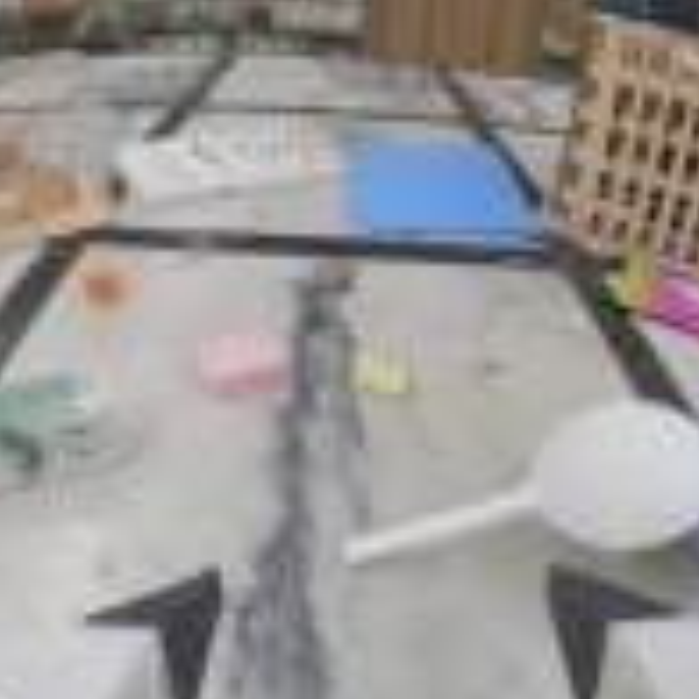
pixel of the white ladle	(552, 495)
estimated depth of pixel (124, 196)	74.7 cm
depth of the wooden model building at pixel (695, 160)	63.4 cm
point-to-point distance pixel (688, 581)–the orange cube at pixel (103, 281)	52.3 cm
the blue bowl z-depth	Can't see any blue bowl
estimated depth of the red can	No red can in this image
